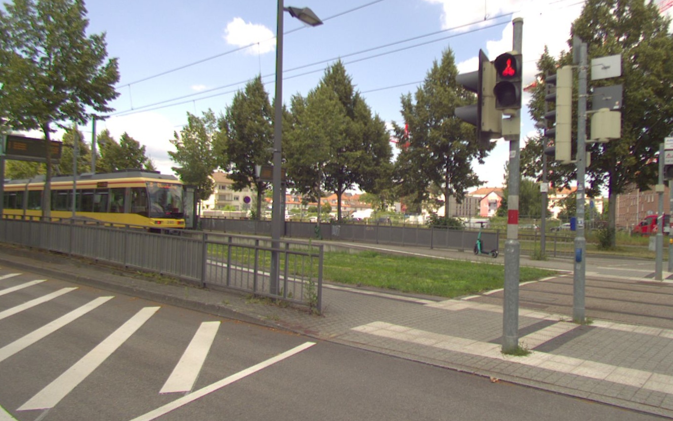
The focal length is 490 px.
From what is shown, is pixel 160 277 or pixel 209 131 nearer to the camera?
pixel 160 277

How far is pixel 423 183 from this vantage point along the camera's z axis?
33645 mm

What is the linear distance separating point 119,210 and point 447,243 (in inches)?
654

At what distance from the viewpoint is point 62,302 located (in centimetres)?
830

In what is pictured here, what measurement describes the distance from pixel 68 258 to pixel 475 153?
85.1 feet

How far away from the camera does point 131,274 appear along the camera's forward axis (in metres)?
10.2

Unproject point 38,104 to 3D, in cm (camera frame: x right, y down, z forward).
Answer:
(-810, -281, 1403)

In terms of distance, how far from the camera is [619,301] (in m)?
8.84

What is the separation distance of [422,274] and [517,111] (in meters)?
7.74

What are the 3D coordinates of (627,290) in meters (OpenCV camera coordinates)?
(6.29, 1.67, 10.27)

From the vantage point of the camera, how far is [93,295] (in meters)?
9.03

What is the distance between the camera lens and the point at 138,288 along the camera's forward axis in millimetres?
8872

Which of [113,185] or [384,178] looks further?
[384,178]

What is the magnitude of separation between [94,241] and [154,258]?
2.74 m

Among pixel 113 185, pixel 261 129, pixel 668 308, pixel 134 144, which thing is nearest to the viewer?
pixel 668 308

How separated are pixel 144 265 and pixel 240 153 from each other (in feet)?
121

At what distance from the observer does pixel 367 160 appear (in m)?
35.4

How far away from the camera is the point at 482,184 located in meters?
31.6

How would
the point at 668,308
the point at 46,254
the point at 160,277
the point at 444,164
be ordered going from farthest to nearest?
the point at 444,164, the point at 46,254, the point at 160,277, the point at 668,308

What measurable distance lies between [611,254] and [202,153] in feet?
74.1

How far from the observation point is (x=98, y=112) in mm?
15317

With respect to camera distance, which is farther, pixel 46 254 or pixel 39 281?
pixel 46 254

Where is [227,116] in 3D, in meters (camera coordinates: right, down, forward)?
(-9.43, -7.89, 43.60)
